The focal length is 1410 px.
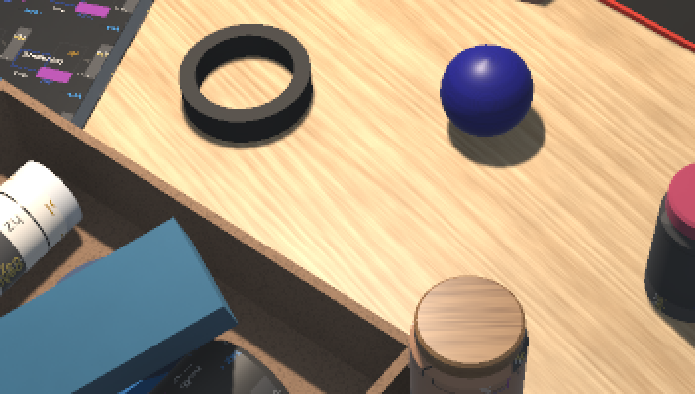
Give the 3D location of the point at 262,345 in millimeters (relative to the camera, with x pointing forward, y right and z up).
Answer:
(953, -58, -101)

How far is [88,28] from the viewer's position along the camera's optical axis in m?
1.118

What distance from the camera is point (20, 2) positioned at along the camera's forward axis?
1140mm

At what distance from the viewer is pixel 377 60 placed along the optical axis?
43.80 inches

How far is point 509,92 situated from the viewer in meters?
1.013

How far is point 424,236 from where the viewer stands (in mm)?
1007

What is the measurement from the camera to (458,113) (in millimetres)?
1024

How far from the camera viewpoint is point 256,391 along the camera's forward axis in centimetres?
84.1

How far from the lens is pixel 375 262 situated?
0.995 metres

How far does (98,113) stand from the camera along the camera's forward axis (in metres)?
1.093
